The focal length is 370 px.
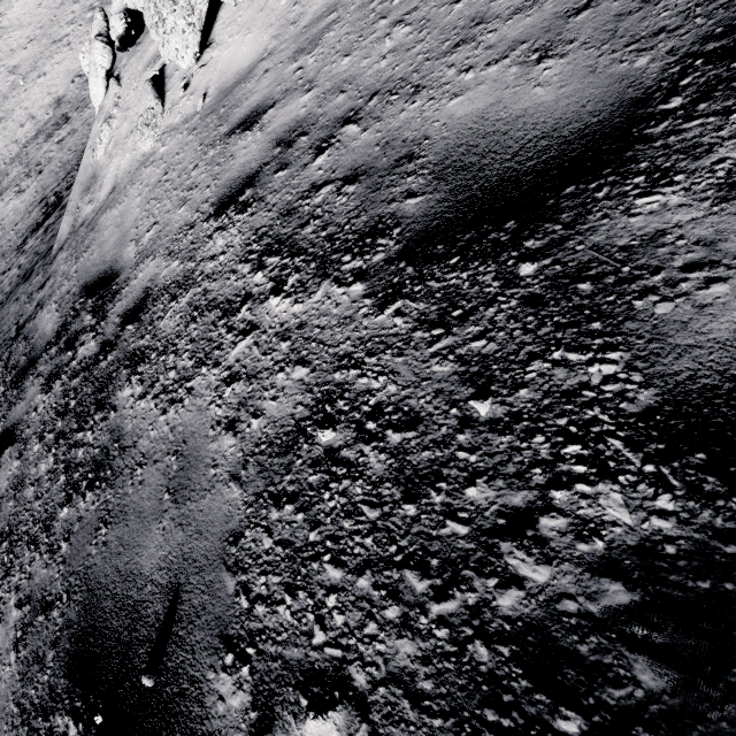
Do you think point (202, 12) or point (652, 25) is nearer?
point (652, 25)

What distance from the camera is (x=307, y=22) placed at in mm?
3553

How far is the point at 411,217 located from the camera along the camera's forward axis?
5.51 ft

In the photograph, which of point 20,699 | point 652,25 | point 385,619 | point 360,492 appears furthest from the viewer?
point 20,699

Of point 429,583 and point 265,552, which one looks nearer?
point 429,583

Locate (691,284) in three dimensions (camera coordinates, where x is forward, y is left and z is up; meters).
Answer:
(0.99, -0.87, 0.22)

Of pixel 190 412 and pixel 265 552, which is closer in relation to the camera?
pixel 265 552

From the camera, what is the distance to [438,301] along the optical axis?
4.62 feet

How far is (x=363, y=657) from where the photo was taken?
106 cm

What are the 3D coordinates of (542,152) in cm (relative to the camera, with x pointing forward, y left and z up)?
(144, -68, 84)

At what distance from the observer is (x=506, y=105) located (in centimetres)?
165

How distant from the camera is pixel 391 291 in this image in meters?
1.56

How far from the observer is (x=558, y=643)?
0.84 metres

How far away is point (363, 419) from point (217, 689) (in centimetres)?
106

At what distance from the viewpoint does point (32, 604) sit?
2.21 m

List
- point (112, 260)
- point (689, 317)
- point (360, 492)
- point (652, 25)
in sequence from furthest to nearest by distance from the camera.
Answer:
point (112, 260)
point (652, 25)
point (360, 492)
point (689, 317)

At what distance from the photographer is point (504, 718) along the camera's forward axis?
838 mm

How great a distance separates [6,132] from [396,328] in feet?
214

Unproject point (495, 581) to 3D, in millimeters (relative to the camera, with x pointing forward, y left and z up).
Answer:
(960, -332, -557)

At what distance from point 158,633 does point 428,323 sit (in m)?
1.70

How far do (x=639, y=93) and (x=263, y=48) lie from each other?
4100mm

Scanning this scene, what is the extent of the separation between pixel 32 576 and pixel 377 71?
3.95 meters

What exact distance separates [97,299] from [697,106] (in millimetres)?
4829
